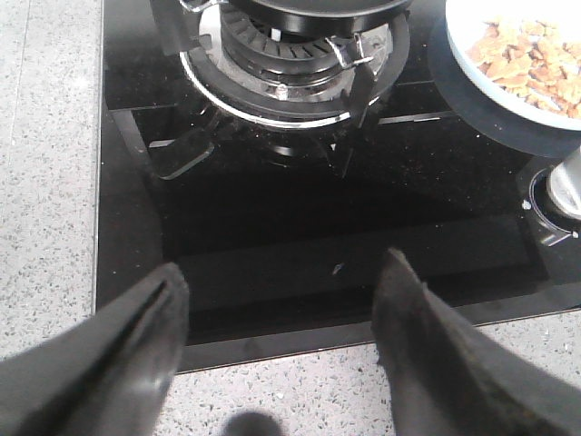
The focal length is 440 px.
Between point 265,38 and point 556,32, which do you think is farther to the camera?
point 556,32

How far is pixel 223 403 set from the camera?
24.5 centimetres

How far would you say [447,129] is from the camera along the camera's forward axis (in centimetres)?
33.9

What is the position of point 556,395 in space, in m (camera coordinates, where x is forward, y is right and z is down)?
(0.064, 0.038, 0.028)

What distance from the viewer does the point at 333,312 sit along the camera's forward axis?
0.886ft

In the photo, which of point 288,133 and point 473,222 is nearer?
point 473,222

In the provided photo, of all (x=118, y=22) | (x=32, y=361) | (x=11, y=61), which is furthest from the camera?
(x=118, y=22)

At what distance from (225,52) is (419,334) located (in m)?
0.290

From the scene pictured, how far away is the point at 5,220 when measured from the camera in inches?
11.29

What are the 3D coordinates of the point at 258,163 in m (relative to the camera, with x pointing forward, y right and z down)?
(0.315, -0.023, -0.025)

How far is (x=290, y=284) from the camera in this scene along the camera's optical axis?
0.907ft

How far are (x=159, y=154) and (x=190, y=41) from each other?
8.6cm

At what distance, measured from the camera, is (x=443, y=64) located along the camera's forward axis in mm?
369

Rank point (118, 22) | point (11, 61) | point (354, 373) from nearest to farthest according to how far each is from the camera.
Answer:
point (354, 373)
point (11, 61)
point (118, 22)

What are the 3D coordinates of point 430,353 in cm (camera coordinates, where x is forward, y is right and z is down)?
(8.7, 2.7, 3.0)

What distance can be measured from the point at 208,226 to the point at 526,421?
24.7 cm

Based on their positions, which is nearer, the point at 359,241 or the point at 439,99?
the point at 359,241

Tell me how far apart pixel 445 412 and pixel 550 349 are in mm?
233

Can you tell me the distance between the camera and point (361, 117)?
318mm

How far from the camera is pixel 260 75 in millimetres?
327

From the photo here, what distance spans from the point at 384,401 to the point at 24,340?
0.207m

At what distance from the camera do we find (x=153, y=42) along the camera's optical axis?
36.3cm

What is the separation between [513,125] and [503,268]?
11.9cm
